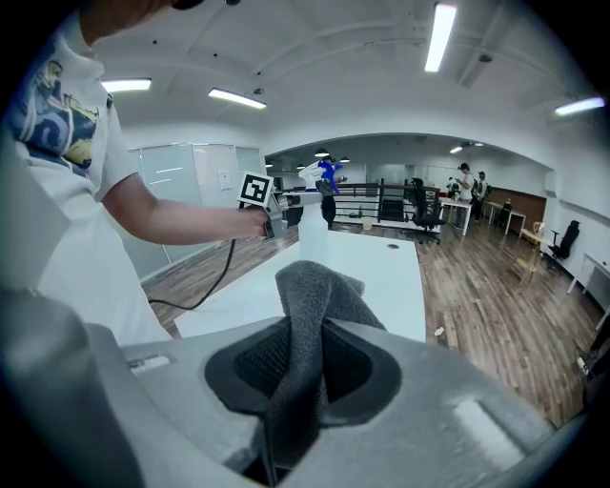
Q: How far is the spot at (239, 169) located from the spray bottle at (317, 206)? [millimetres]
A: 3872mm
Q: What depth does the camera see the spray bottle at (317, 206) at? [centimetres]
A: 35.6cm
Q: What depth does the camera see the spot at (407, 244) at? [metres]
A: 0.662m
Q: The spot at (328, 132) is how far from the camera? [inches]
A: 113.1in
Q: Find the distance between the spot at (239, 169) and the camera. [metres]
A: 3.260m
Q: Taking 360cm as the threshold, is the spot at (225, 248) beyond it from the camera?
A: no
